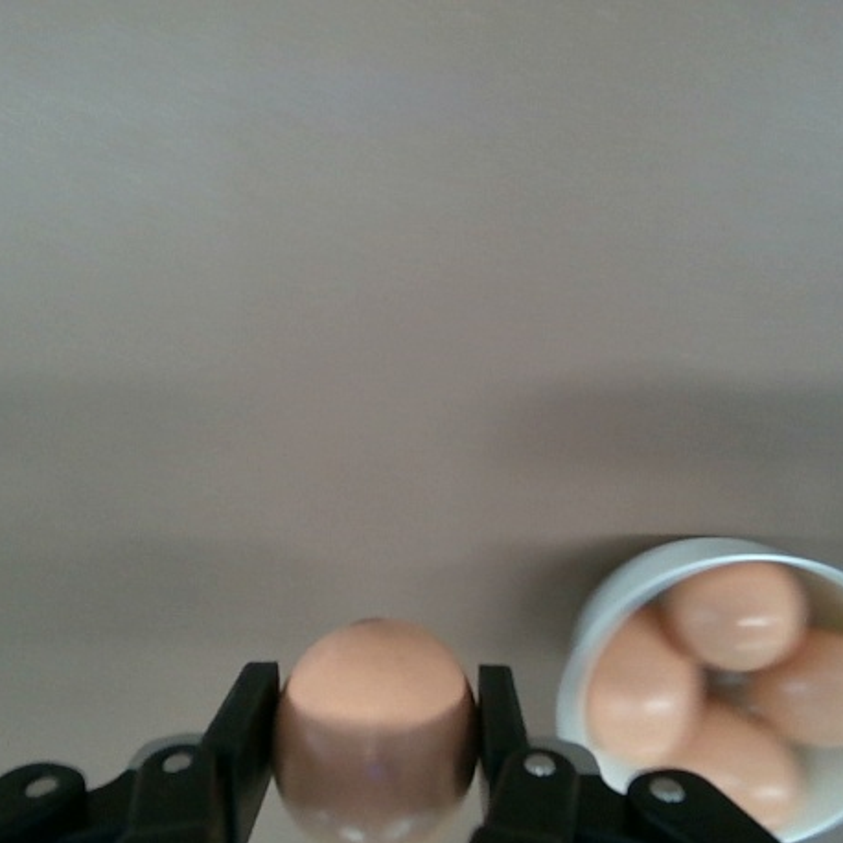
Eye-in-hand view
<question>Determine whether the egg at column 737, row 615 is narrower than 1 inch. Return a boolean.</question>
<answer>false</answer>
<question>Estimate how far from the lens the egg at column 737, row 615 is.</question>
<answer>9.0 inches</answer>
